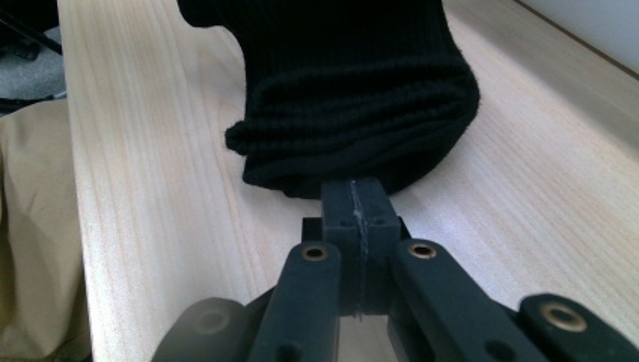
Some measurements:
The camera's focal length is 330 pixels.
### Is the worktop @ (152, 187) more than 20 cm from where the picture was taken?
No.

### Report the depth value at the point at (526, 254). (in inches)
~4.0 in.

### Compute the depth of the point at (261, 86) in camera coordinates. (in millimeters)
~104 mm.

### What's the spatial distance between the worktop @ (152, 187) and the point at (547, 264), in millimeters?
~143 mm.

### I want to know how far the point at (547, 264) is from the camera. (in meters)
~0.098 m.

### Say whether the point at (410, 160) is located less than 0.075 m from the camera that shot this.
No.

